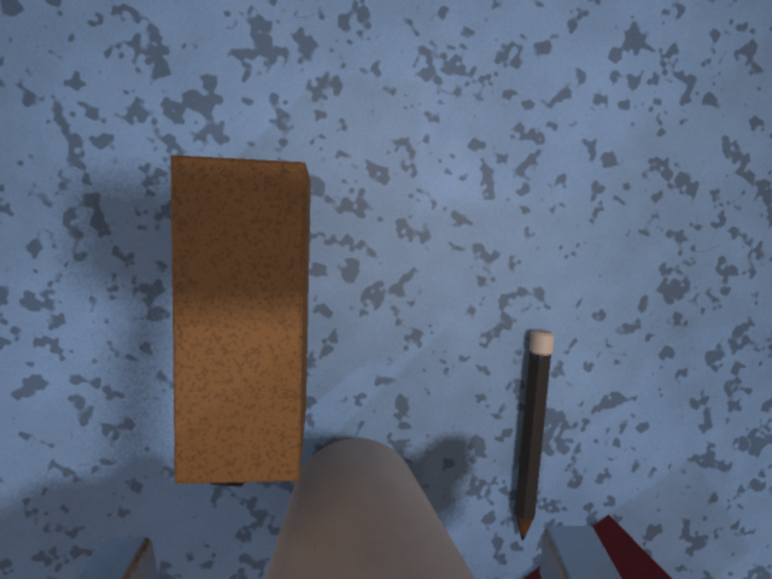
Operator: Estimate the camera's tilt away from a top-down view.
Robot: 10 deg
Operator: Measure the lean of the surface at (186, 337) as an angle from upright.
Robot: 90 deg
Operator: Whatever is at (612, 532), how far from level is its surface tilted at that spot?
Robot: 90 deg
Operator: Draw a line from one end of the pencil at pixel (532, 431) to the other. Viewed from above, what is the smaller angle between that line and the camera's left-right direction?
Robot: 87 deg
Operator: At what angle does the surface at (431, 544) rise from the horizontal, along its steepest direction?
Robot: 84 deg
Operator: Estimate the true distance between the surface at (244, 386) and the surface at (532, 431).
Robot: 11.9 cm
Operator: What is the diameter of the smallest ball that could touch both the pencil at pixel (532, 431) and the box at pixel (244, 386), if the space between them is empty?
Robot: 8.7 cm
